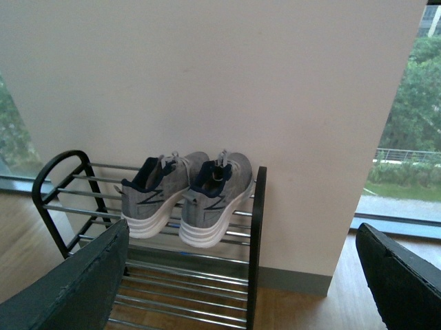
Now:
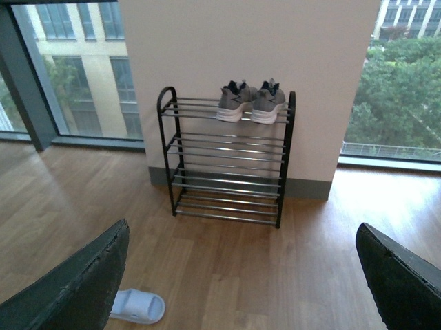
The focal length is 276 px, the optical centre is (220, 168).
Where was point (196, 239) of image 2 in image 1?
hidden
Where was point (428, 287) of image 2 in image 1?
on the gripper
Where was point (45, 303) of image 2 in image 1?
on the gripper
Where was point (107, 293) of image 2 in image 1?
on the gripper
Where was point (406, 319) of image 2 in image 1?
on the gripper
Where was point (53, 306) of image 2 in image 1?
on the gripper
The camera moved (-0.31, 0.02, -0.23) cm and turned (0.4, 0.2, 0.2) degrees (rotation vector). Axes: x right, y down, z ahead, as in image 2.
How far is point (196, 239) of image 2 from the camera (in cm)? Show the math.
In image 1: hidden, so can't triangulate
Depth by eye ≈ 111.3 cm
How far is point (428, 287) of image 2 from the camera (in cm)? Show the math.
In image 1: it moves with the camera, so can't triangulate
Depth by eye ≈ 6.9 cm
